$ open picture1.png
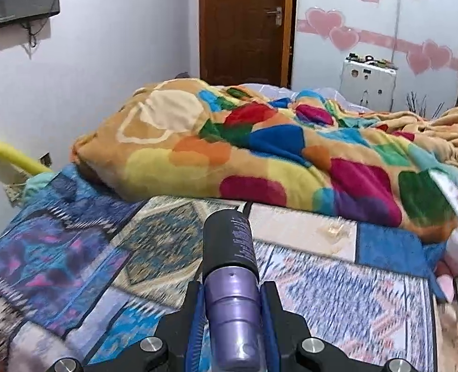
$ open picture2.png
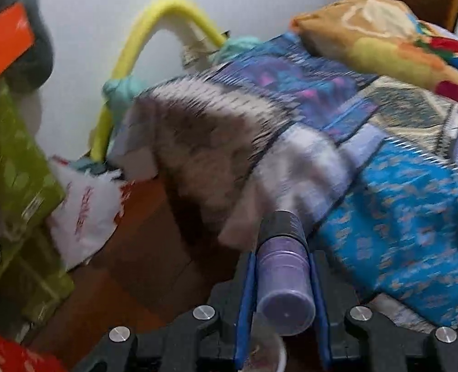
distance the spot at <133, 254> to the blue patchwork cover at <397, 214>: 72.6 cm
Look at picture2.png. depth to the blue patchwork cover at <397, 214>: 29.3 cm
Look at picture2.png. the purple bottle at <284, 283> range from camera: 9.0 cm
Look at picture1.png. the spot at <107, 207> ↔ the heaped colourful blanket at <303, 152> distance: 42.5 cm
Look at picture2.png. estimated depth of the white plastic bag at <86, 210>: 74.2 cm
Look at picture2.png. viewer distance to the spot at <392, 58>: 53.6 cm
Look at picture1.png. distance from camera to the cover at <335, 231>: 46.6 cm
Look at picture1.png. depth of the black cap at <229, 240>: 12.1 cm
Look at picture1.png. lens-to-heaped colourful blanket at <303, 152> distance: 61.4 cm
